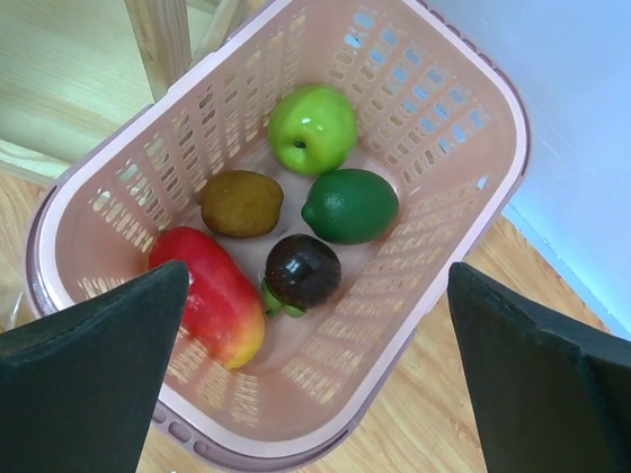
Question: Should someone behind the camera, looking the same way, grab the pink basket near (443,122) with their right or left hand to avoid reaching across their body?
Answer: right

Question: Between saying the pink basket near (443,122) is on the photo's right and saying it is on the photo's left, which is the mistake, the first or the second?
Answer: the second

